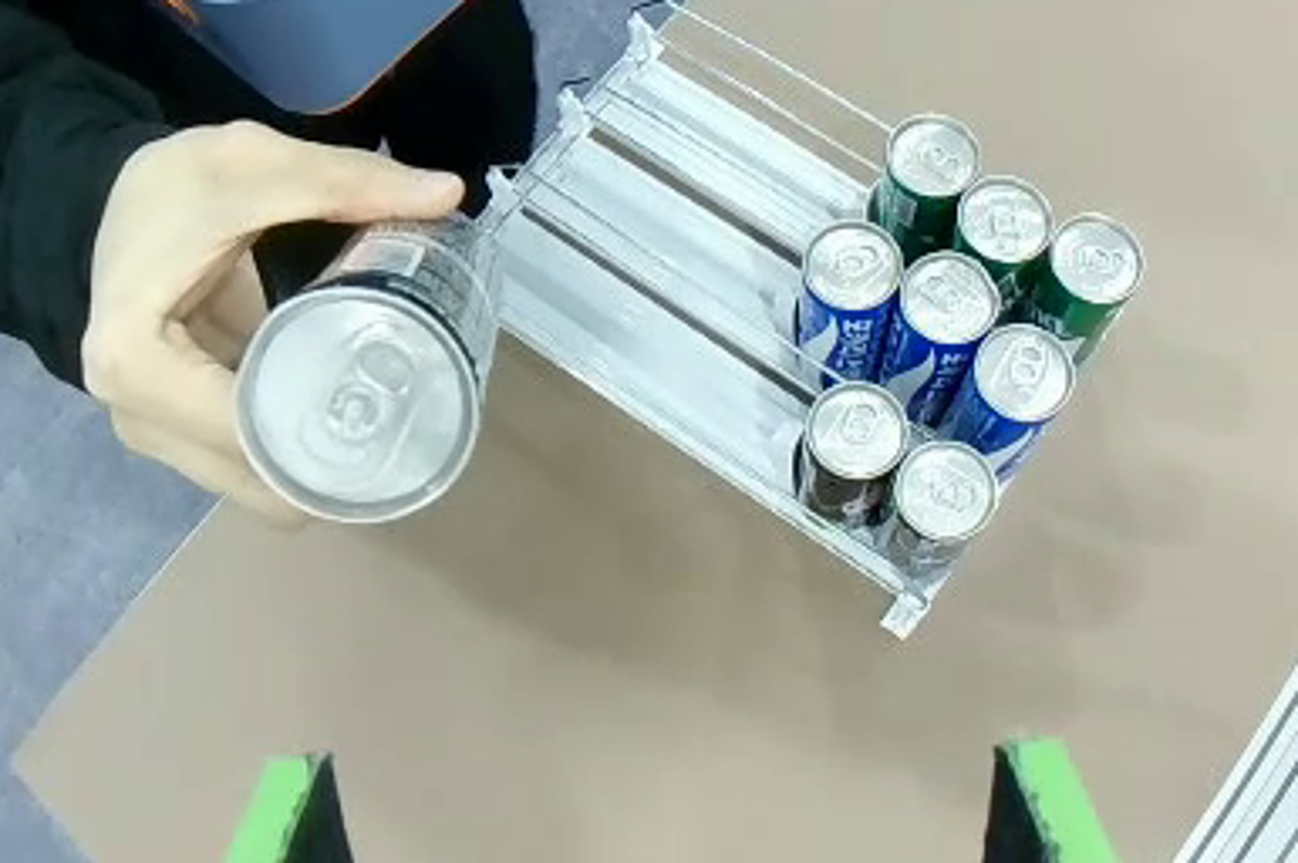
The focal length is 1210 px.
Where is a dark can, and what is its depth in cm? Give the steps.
Location: (854, 436)
Endpoints: (804, 436), (894, 467)
Size in pixels = √((894 - 804)² + (467 - 436)²) = 95 px
Actual size ≈ 4.7 cm
Distance = focal length × actual size / size in pixels = 1210 × 4.7 / 95 = 59.9 cm
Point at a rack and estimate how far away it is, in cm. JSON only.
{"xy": [659, 224], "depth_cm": 78.0}
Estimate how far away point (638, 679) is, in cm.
68.9
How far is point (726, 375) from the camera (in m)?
0.741
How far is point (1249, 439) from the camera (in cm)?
71.5
